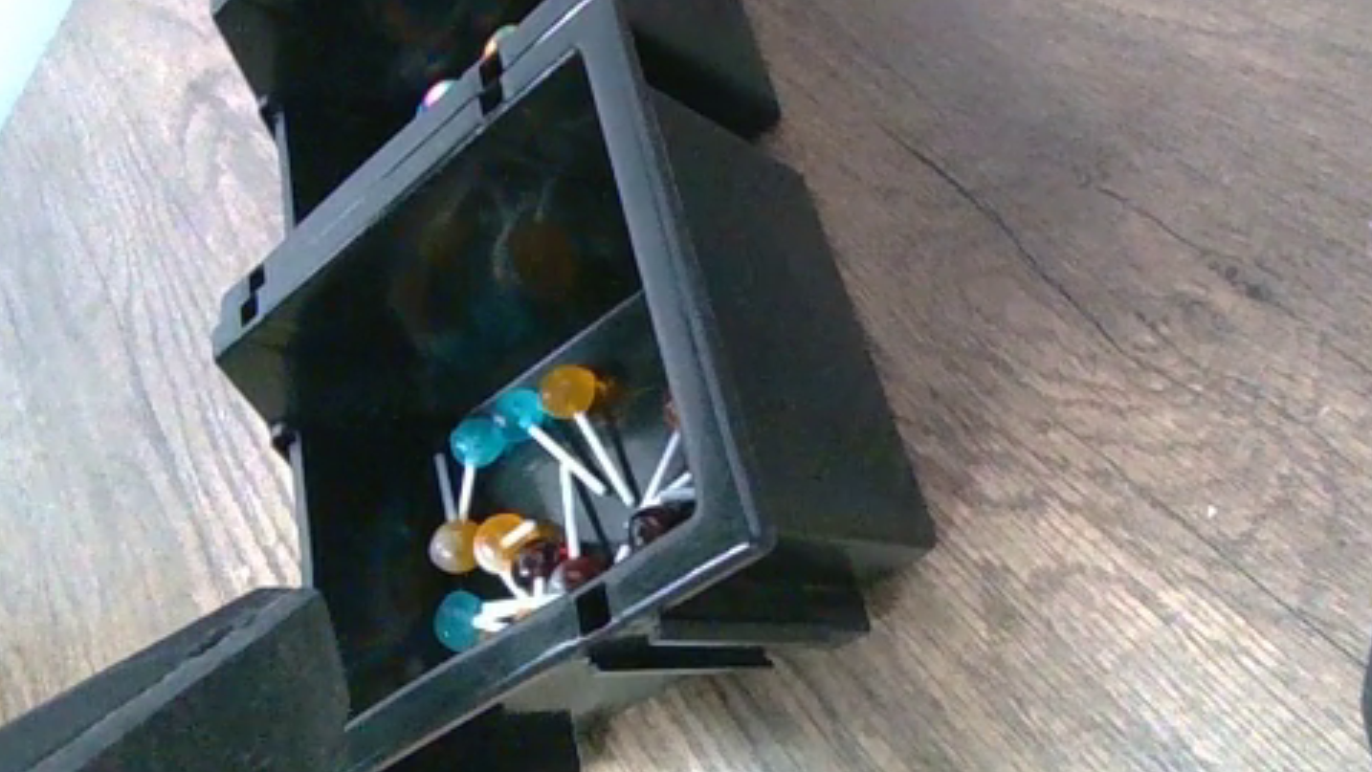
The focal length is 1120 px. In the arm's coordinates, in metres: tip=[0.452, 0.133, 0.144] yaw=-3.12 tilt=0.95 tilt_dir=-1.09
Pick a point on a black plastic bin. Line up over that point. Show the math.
Black plastic bin: pixel (575, 222)
Going straight down, the gripper lands at: (1243, 676)
Offset right in the picture: about -0.136 m
Offset up in the picture: about 0.103 m
Picture right, in the arm's axes = (cos(yaw), sin(yaw)) = (cos(-3.12), sin(-3.12)) = (-1.000, -0.022)
Picture up, in the arm's axes = (-sin(yaw), cos(yaw)) = (0.022, -1.000)
Move = offset right * picture right + offset up * picture up = -0.136 * (-1.000, -0.022) + 0.103 * (0.022, -1.000) = (0.138, -0.100) m
Target = tip + move = (0.452, 0.133) + (0.138, -0.100) = (0.590, 0.033) m
Length of the move = sqrt(0.138^2 + (-0.100)^2) = 0.170 m
Lined up before moving (within 0.02 m)? 0.170 >= 0.02, so no
